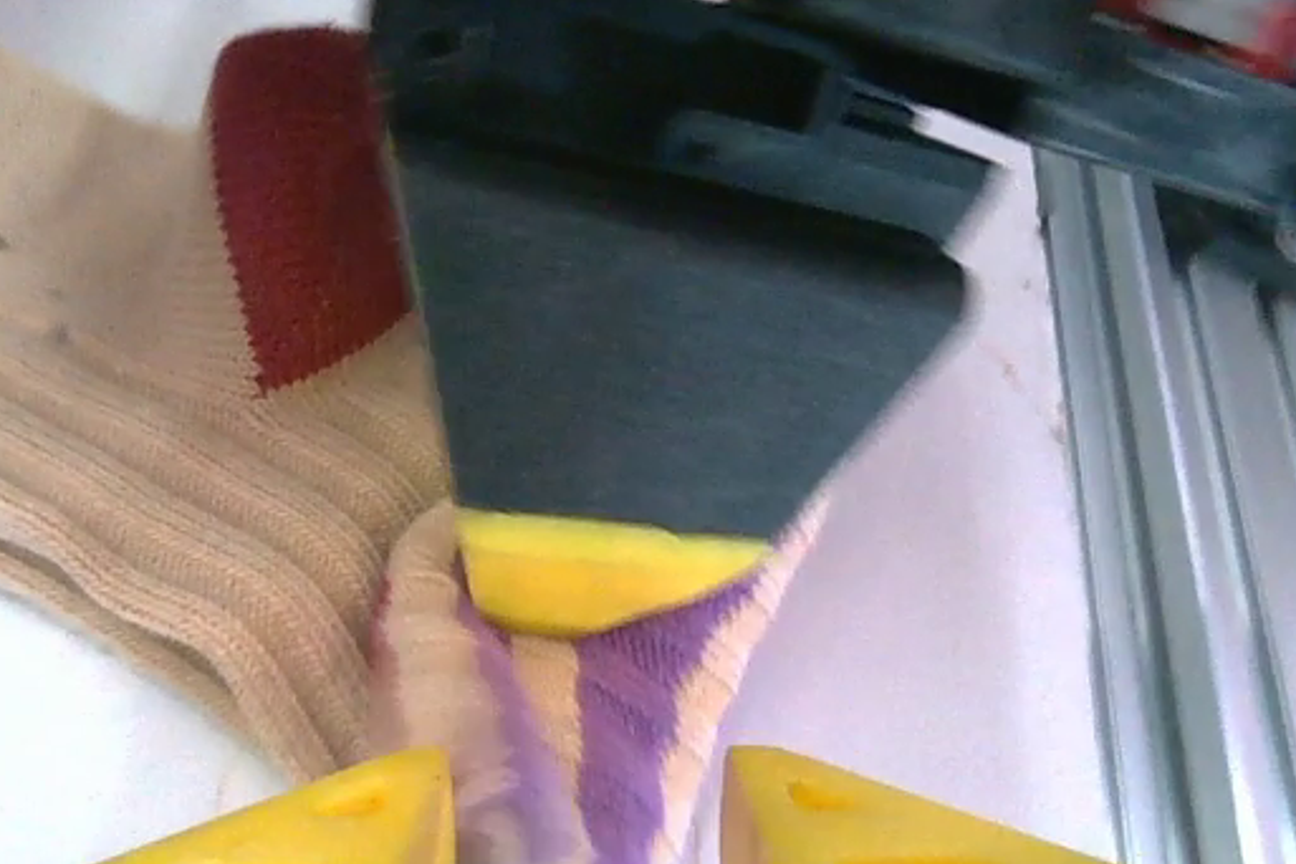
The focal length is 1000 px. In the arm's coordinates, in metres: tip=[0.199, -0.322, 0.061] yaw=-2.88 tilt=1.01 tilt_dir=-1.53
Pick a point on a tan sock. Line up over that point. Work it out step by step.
Tan sock: at (18, 382)
Where the gripper would land: (536, 827)
Offset right in the picture ≈ -0.069 m
Offset up in the picture ≈ 0.059 m
Picture right, in the arm's axes = (cos(yaw), sin(yaw)) = (cos(-2.88), sin(-2.88)) = (-0.966, -0.259)
Picture up, in the arm's axes = (-sin(yaw), cos(yaw)) = (0.259, -0.966)
Move = offset right × picture right + offset up × picture up = -0.069 × (-0.966, -0.259) + 0.059 × (0.259, -0.966) = (0.082, -0.039) m
New position = tip + move = (0.199, -0.322) + (0.082, -0.039) = (0.281, -0.361) m
Distance to move = √(0.082² + (-0.039)²) = 0.091 m
Already lined up (within 0.02 m)? 0.091 ≥ 0.02, so no
